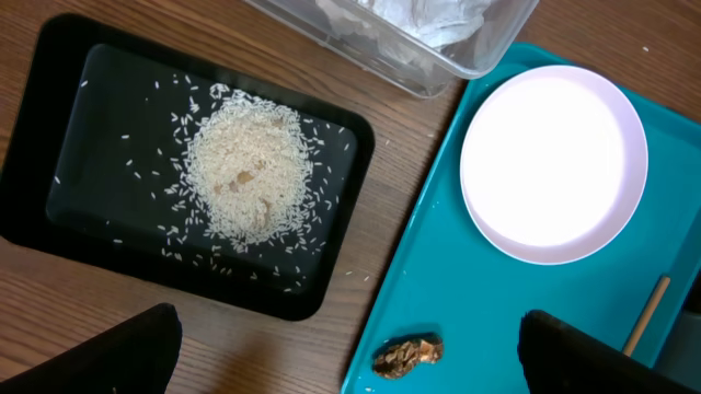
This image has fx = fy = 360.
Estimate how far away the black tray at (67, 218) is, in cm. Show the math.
True size ≈ 20.0 cm
Opposite edges: (152, 281), (214, 65)
Size in the image = √((214 − 152)² + (281 − 65)²) = 225 px
Depth = focal length × true size / size in the image = 360 × 20.0 / 225 = 32.0 cm
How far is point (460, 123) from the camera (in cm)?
33.4
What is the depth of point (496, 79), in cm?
33.6
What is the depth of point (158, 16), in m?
0.31
